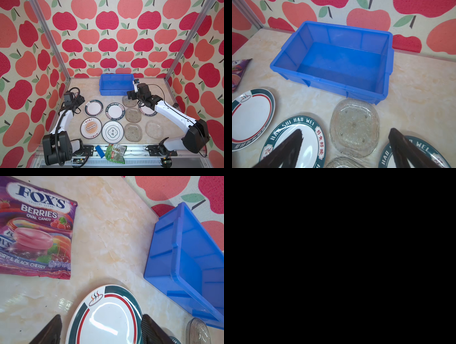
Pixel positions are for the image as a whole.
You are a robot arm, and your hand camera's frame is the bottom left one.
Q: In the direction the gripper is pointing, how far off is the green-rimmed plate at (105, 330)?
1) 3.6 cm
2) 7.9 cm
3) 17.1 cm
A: 2) 7.9 cm
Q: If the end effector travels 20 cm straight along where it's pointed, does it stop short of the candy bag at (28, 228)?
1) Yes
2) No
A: 2) No
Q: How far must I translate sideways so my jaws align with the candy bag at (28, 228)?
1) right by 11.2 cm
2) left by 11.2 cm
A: 2) left by 11.2 cm
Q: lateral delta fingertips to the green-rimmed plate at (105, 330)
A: Right by 0.9 cm.
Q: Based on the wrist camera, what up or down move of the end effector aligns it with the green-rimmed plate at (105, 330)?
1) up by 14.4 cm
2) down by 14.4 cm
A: 2) down by 14.4 cm
